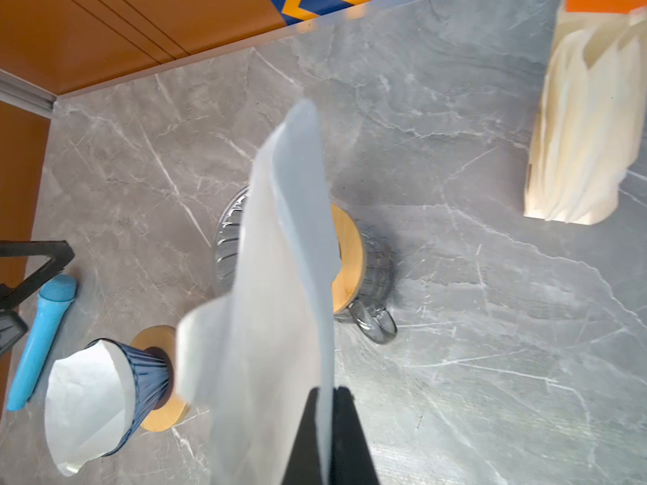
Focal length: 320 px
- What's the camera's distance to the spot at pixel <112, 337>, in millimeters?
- ~542 mm.
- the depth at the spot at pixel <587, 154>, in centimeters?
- ~22.0 cm.
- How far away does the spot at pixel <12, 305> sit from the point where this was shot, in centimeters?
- ~26.6 cm.
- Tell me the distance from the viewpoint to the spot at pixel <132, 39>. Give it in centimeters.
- ~54.2 cm.
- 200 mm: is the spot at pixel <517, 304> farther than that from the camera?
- Yes.
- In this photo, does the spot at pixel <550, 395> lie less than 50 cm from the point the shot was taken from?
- Yes.
